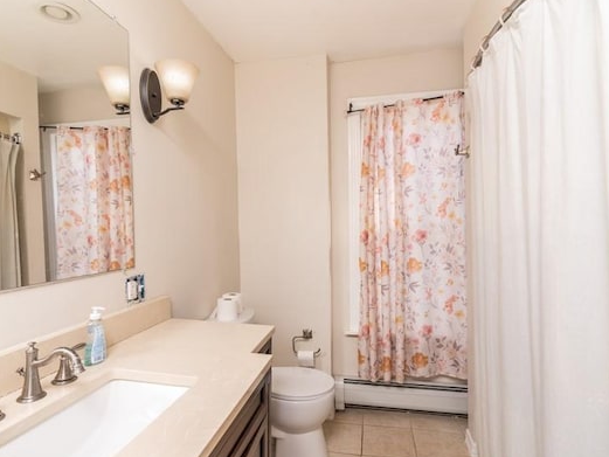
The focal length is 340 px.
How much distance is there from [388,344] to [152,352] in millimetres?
1670

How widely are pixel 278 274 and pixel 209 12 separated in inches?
65.7

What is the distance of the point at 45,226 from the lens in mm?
1032

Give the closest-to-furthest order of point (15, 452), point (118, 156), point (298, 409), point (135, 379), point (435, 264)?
point (15, 452)
point (135, 379)
point (118, 156)
point (298, 409)
point (435, 264)

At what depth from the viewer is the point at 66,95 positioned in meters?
1.13

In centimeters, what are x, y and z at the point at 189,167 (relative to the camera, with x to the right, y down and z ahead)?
(-62, -33, 183)

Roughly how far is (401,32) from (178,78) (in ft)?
4.78

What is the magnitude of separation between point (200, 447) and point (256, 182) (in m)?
2.01

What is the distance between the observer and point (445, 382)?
7.79ft

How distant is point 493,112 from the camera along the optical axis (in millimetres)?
1343

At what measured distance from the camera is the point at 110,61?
1294 millimetres

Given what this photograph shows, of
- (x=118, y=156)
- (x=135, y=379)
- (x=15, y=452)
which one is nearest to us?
(x=15, y=452)

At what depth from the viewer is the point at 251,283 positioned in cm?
250

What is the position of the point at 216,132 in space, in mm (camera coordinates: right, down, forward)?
(-563, -613, 2169)

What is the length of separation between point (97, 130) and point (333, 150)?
5.44ft

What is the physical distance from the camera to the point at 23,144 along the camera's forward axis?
0.97 m

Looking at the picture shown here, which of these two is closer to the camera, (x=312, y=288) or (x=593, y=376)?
(x=593, y=376)

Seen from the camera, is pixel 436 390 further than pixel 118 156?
Yes

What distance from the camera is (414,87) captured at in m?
2.43

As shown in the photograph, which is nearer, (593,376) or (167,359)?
(593,376)

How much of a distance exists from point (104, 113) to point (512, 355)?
5.61ft

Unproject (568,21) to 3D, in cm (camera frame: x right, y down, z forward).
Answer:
(65, -51, 86)

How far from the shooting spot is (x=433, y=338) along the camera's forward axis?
2.32 metres
